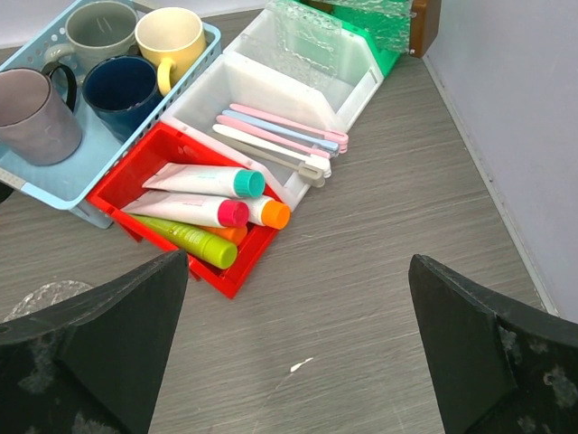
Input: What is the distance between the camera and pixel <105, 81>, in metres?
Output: Roughly 0.483 metres from the viewpoint.
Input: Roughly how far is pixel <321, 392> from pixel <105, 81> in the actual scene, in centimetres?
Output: 44.0 centimetres
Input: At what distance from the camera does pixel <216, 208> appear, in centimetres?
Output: That's 38.8 centimetres.
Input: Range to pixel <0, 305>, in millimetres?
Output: 443 millimetres or so.
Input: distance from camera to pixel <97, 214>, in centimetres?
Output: That's 45.0 centimetres.
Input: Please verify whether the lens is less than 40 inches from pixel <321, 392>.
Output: Yes.
